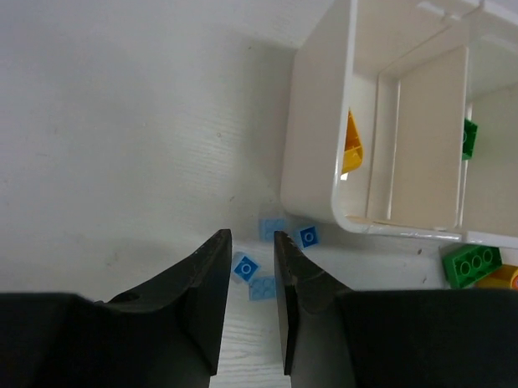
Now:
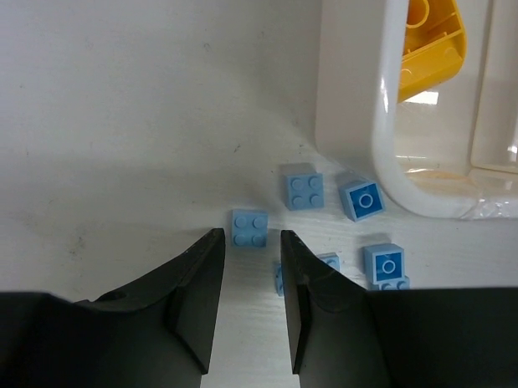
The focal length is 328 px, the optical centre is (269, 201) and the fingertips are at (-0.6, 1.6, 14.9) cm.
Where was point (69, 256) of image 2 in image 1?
[105, 267]
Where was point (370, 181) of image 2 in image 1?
[312, 224]
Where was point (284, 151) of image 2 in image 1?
[261, 203]
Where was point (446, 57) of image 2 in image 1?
[353, 158]
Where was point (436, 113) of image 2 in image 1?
[346, 187]
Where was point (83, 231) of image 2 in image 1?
[118, 248]
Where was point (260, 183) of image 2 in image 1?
[244, 222]
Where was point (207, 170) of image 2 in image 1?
[210, 211]
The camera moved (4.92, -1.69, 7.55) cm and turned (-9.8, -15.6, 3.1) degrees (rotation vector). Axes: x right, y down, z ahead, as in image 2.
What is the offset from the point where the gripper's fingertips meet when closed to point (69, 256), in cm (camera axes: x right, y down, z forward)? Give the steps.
In image 1: (105, 267)
Lens distortion: small
With the camera's turn undone = (105, 267) rotated by (9.8, 15.6, -3.1) degrees = (209, 212)
Disparity in x = 209 − 69 = 140 px
Pixels from centre = 209 − 269 = -60 px
Depth = (focal length × move right − pixels from centre × move ahead) ÷ disparity = (328 × 4.92 − (-60) × 7.55) ÷ 140 = (1613.76 − (-453)) ÷ 140 = 2066.76 ÷ 140 = 14.8 cm
Right of the camera = (x − centre x) × depth ÷ focal length = (69 − 269) × 14.8 ÷ 328 = -9.0 cm
Down from the camera = (y − centre y) × depth ÷ focal length = (256 − 201) × 14.8 ÷ 328 = 2.5 cm
From the fingertips = (right, down, depth) − fingertips = (-9.0, 2.5, 14.8) − (-0.6, 1.6, 14.9) = (-8.4, 0.9, -0.1) cm
Would the fingertips close on that exact spot? no
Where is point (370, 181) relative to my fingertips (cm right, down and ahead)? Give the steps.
In image 1: (312, 224)
Lens distortion: small
With the camera's turn undone = (312, 224) rotated by (9.8, 15.6, -3.1) degrees = (409, 162)
Disparity in x = 409 − 370 = 39 px
Pixels from centre = 409 − 269 = 140 px
Depth = (focal length × move right − pixels from centre × move ahead) ÷ disparity = (328 × 4.92 − 140 × 7.55) ÷ 39 = (1613.76 − 1057) ÷ 39 = 556.76 ÷ 39 = 14.3 cm
Right of the camera = (x − centre x) × depth ÷ focal length = (370 − 269) × 14.3 ÷ 328 = 4.4 cm
Down from the camera = (y − centre y) × depth ÷ focal length = (181 − 201) × 14.3 ÷ 328 = -0.9 cm
From the fingertips = (right, down, depth) − fingertips = (4.4, -0.9, 14.3) − (-0.6, 1.6, 14.9) = (5.0, -2.5, -0.6) cm
Would the fingertips close on that exact spot? no
